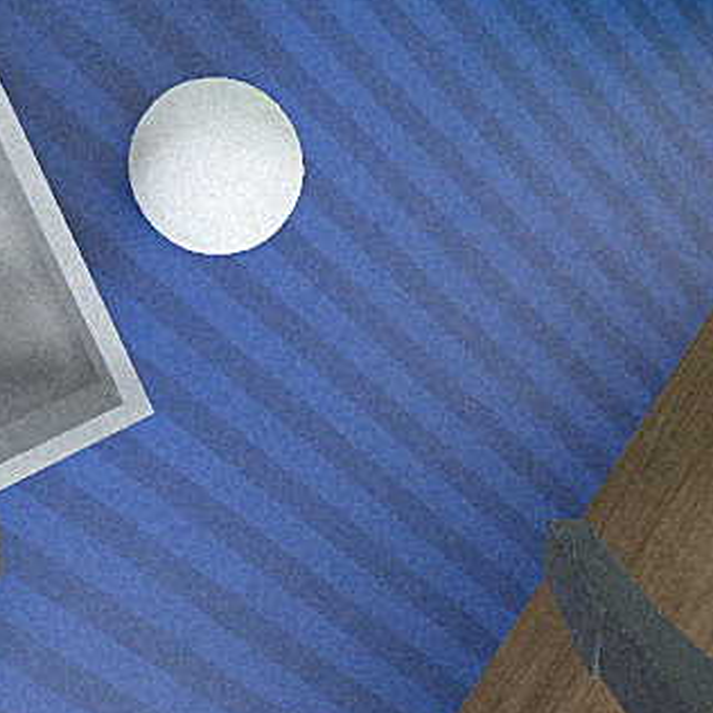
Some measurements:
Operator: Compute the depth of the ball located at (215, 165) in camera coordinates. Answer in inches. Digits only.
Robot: 9.7
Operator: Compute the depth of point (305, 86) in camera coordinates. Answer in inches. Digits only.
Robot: 12.8
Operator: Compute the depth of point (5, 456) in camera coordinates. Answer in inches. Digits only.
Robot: 8.9
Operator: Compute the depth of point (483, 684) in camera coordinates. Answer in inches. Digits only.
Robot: 22.3
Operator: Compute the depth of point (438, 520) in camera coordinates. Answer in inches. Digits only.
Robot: 14.8
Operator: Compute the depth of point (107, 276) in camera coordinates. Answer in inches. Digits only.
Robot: 11.6
